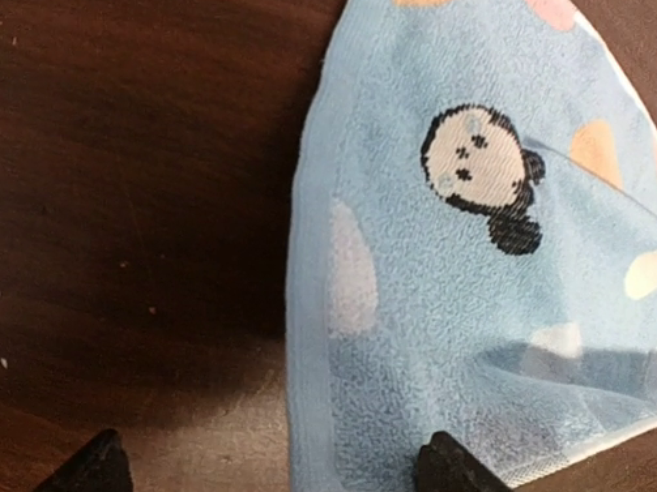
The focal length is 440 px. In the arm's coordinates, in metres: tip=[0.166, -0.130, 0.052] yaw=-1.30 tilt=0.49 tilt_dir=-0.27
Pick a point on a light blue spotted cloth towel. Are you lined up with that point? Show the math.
Light blue spotted cloth towel: pixel (483, 289)
Going straight down, the gripper lands at: (237, 392)
Offset right in the picture ≈ 0.090 m
Offset up in the picture ≈ 0.032 m
Picture right, in the arm's axes = (cos(yaw), sin(yaw)) = (cos(-1.30), sin(-1.30)) = (0.267, -0.964)
Picture up, in the arm's axes = (-sin(yaw), cos(yaw)) = (0.964, 0.267)
Move = offset right · picture right + offset up · picture up = 0.090 · (0.267, -0.964) + 0.032 · (0.964, 0.267) = (0.055, -0.078) m
Target = tip + move = (0.166, -0.130) + (0.055, -0.078) = (0.221, -0.208) m
Distance to move = √(0.055² + (-0.078)²) = 0.095 m
Lined up (within 0.02 m)? 0.095 ≥ 0.02, so no
